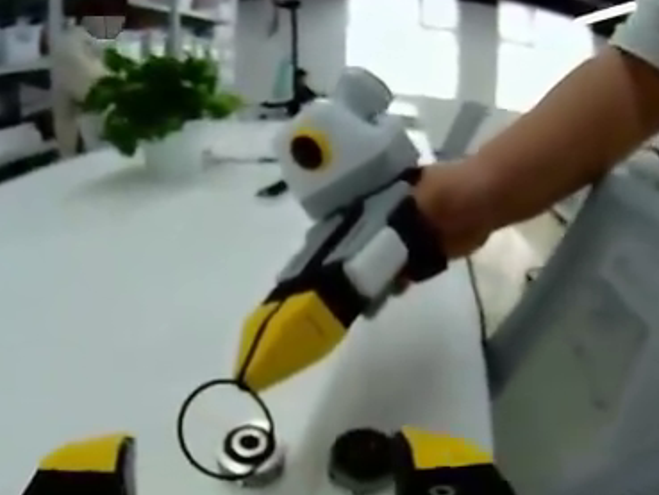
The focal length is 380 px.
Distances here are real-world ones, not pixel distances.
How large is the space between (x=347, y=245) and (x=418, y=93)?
4.939 meters

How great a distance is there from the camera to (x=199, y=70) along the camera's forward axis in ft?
2.371

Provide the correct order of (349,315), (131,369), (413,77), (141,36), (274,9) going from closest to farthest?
(349,315) → (131,369) → (274,9) → (141,36) → (413,77)

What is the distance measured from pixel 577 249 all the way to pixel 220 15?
4.417 meters

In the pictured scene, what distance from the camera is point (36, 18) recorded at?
1665 millimetres

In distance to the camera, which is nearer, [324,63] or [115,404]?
[115,404]

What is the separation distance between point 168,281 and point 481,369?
329 millimetres

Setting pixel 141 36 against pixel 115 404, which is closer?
pixel 115 404

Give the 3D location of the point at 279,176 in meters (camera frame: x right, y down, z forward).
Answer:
(-0.108, -0.158, 0.823)

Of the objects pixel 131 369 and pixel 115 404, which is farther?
pixel 131 369

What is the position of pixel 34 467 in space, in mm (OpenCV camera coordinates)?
(-180, 142, 156)

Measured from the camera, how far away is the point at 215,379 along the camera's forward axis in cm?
25.6

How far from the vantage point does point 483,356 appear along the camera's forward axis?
31.1 cm

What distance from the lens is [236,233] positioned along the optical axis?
1.711 ft

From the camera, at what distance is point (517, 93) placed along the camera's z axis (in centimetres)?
418.1

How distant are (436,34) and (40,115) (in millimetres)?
4493

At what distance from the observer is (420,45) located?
4338 mm

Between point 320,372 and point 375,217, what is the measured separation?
144 mm

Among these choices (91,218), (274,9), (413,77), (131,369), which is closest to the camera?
(131,369)

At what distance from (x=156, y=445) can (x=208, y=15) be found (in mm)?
4106

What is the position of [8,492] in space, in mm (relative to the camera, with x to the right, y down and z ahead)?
(-189, 153, 132)

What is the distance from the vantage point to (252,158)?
985 mm

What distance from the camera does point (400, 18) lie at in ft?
14.047
